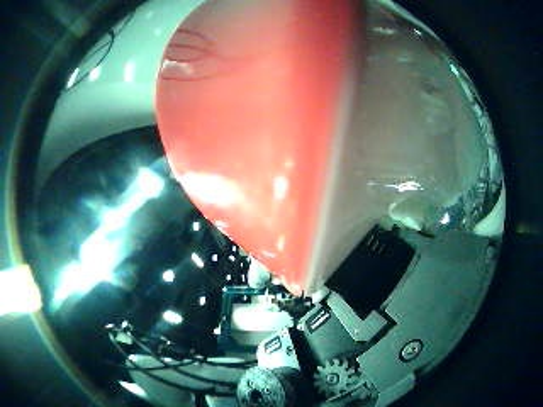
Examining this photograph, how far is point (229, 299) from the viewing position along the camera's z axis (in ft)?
1.917

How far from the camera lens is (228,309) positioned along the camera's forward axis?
53.8cm

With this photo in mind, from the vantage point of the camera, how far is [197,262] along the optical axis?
3356mm

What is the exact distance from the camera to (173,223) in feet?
9.394
